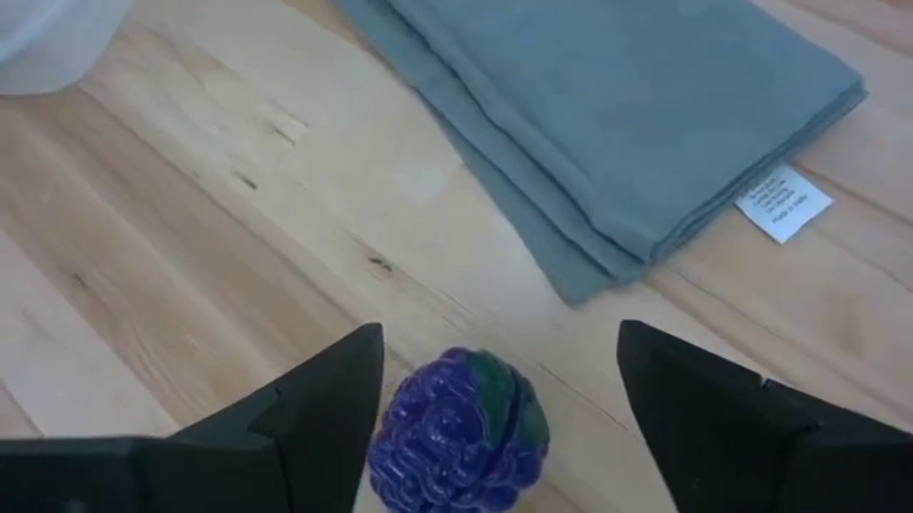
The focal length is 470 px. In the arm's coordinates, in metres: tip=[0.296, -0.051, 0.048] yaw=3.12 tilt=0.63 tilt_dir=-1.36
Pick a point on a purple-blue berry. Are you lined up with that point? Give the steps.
Purple-blue berry: pixel (460, 429)
Spot straight below the gripper: (517, 351)
Offset right in the picture ≈ -0.014 m
Offset up in the picture ≈ -0.023 m
Picture right, in the arm's axes = (cos(yaw), sin(yaw)) = (cos(3.12), sin(3.12)) = (-1.000, 0.022)
Picture up, in the arm's axes = (-sin(yaw), cos(yaw)) = (-0.022, -1.000)
Move = offset right × picture right + offset up × picture up = -0.014 × (-1.000, 0.022) + (-0.023) × (-0.022, -1.000) = (0.015, 0.023) m
Target = tip + move = (0.296, -0.051) + (0.015, 0.023) = (0.311, -0.028) m
Distance to move = √(0.015² + 0.023²) = 0.027 m
Lined up (within 0.02 m)? 0.027 ≥ 0.02, so no
